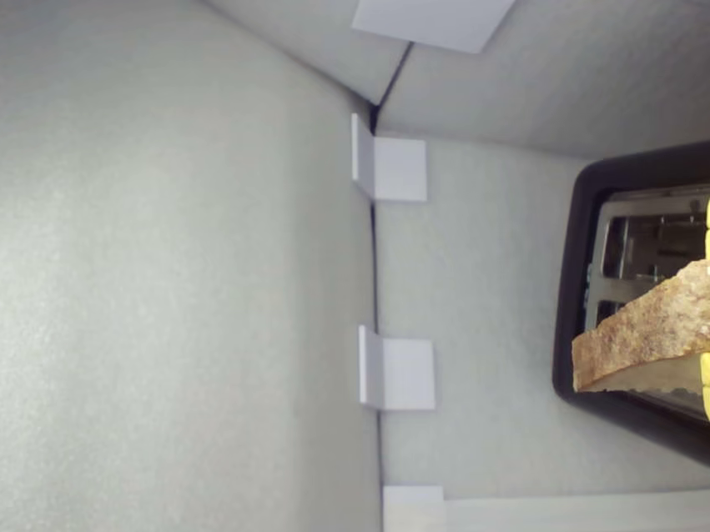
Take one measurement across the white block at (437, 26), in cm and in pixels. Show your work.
True size ≈ 12.8 cm
Edge pixels: (353, 26), (497, 26)
Size in pixels = 497 - 353 = 144 px
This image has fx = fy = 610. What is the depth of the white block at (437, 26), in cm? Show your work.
Depth = focal length × true size / size in pixels = 610 × 12.8 / 144 = 54.2 cm
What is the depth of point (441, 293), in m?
0.660
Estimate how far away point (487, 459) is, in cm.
62.2
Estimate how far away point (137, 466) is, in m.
0.349
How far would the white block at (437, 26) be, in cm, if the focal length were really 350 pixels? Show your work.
Depth = focal length × true size / size in pixels = 350 × 12.8 / 144 = 31.1 cm
